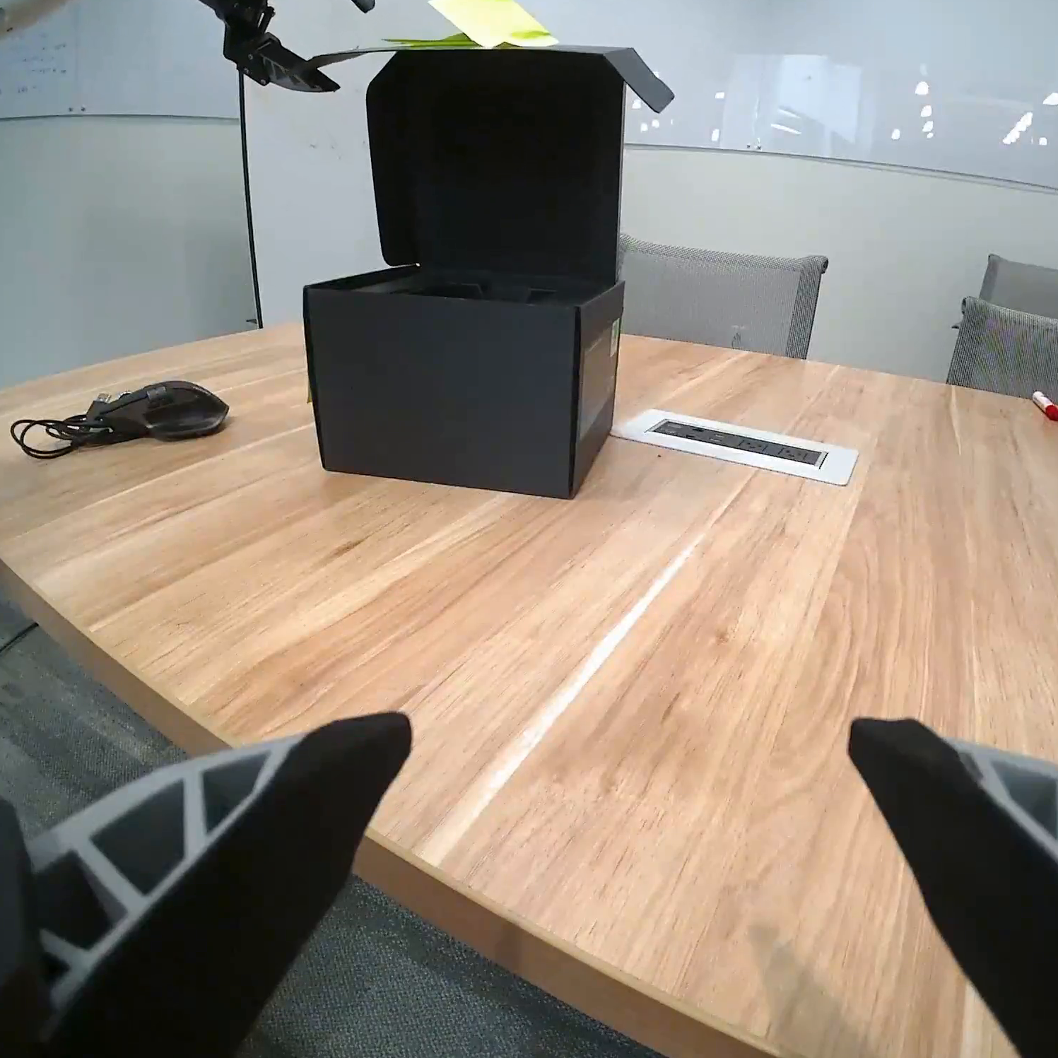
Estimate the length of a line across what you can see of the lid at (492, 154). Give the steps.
Physical span ≈ 22.7 cm
Endpoints: (370, 143), (620, 166)
Span in pixels = √((620 - 370)² + (166 - 143)²) = 251 px
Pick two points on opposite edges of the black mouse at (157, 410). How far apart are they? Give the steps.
Physical span ≈ 13.6 cm
Endpoints: (88, 414), (227, 406)
Span in pixels = √((227 - 88)² + (414 - 406)²) = 139 px
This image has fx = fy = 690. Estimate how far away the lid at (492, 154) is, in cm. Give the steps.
Distance from the camera = focal length · physical span / span in pixels = 690 · 22.7 / 251 = 62.4 cm
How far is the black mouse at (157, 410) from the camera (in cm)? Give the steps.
Distance from the camera = focal length · physical span / span in pixels = 690 · 13.6 / 139 = 67.5 cm
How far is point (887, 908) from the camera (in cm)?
24.3
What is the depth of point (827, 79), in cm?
244.5
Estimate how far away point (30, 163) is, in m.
1.59
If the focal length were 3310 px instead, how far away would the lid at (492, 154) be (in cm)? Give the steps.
Distance from the camera = focal length · physical span / span in pixels = 3310 · 22.7 / 251 = 299.4 cm
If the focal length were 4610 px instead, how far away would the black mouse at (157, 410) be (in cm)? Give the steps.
Distance from the camera = focal length · physical span / span in pixels = 4610 · 13.6 / 139 = 451.1 cm
